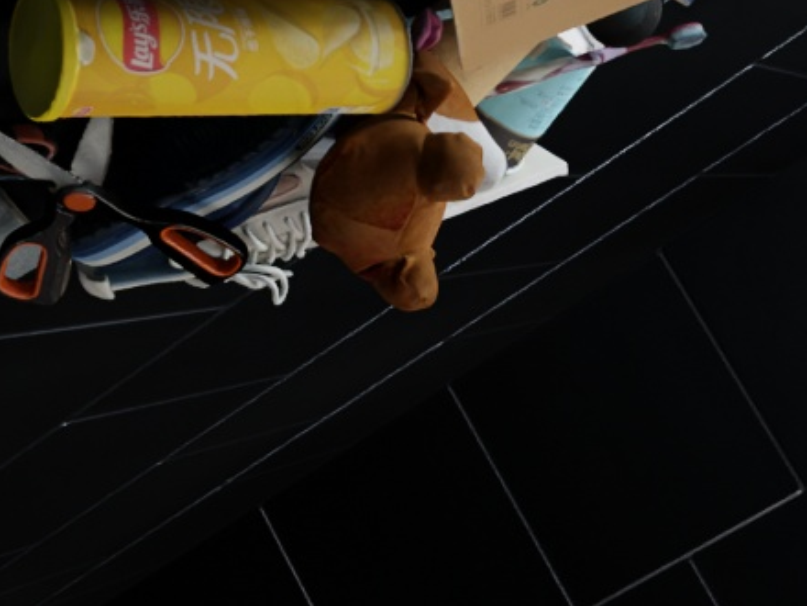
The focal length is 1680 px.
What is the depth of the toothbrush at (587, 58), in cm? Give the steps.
Opposite edges: (496, 85), (705, 32)
Real size across the view ≈ 16.1 cm
Apparent size = √((705 − 496)² + (85 − 32)²) = 216 px
Depth = focal length × real size ÷ apparent size = 1680 × 16.1 ÷ 216 = 125.2 cm
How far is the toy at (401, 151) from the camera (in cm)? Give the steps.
Opposite edges: (456, 22), (351, 271)
Real size across the view ≈ 17.0 cm
Apparent size = √((456 − 351)² + (271 − 22)²) = 270 px
Depth = focal length × real size ÷ apparent size = 1680 × 17.0 ÷ 270 = 105.8 cm
